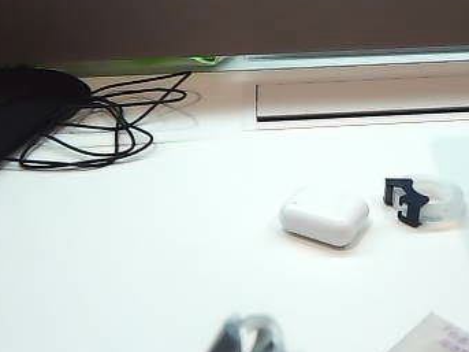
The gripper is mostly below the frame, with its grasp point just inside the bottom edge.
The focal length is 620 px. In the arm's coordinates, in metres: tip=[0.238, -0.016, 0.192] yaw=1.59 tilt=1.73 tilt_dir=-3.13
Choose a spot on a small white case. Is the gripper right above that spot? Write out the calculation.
Small white case: at (324, 217)
Spot straight below the gripper: below the picture
Gap right in the picture ≈ 0.012 m
Gap up in the picture ≈ 0.281 m
Picture right, in the arm's axes = (cos(yaw), sin(yaw)) = (cos(1.59), sin(1.59)) = (-0.019, 1.000)
Picture up, in the arm's axes = (-sin(yaw), cos(yaw)) = (-1.000, -0.019)
Move = gap right * picture right + gap up * picture up = 0.012 * (-0.019, 1.000) + 0.281 * (-1.000, -0.019) = (-0.281, 0.007) m
New position = tip + move = (0.238, -0.016) + (-0.281, 0.007) = (-0.043, -0.009) m
Distance to move = sqrt((-0.281)^2 + 0.007^2) = 0.281 m
Lined up (within 0.02 m)? 0.281 >= 0.02, so no
